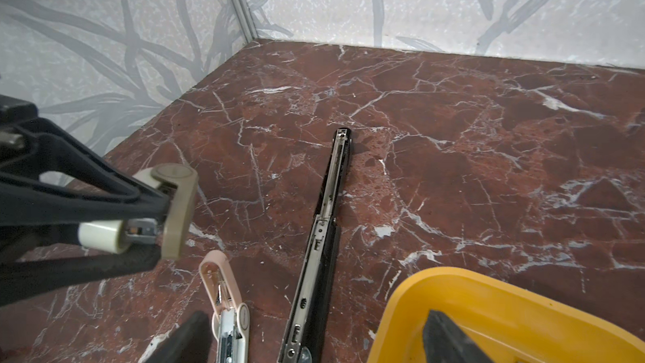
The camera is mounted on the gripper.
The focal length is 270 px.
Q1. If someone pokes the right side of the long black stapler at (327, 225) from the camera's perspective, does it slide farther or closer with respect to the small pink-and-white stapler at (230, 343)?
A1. closer

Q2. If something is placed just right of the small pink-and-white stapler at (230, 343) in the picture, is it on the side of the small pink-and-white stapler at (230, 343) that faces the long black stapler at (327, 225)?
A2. yes

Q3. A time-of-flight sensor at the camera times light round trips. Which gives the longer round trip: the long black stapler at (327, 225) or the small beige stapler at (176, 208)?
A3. the long black stapler

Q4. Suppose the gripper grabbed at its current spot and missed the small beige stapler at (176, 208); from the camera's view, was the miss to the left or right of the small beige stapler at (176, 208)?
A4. right

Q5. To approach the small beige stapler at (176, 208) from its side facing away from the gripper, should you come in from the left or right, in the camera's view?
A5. left

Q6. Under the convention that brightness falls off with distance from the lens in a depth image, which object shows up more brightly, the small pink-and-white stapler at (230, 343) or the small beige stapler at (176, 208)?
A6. the small beige stapler

